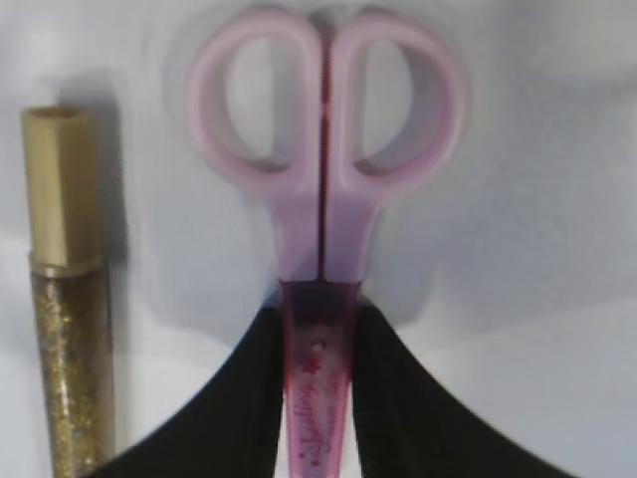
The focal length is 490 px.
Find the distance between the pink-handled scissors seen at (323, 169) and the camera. Looks like 4 in.
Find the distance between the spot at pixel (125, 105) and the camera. Looks like 4 in.
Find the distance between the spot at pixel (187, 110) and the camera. Looks like 4 in.
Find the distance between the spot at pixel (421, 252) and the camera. Looks like 4 in.
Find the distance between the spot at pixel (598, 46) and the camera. Looks like 4 in.
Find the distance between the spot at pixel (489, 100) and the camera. Looks like 4 in.
